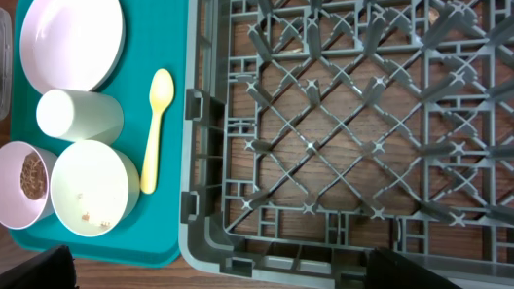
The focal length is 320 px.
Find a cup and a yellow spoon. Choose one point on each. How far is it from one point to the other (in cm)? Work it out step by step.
Cup: pixel (78, 115), depth ≈ 36.8 cm
Yellow spoon: pixel (162, 87), depth ≈ 40.4 cm
Difference across the image ≈ 10.0 cm
Depth difference = 40.4 - 36.8 = 3.6 cm
Straight-line distance = √(difference across the image² + depth difference²) = √(10.0² + 3.6²) = 10.6 cm
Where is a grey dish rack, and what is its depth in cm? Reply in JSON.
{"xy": [458, 17], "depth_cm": 24.0}
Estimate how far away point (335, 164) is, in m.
0.338
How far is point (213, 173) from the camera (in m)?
0.348
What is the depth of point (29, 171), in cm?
45.0
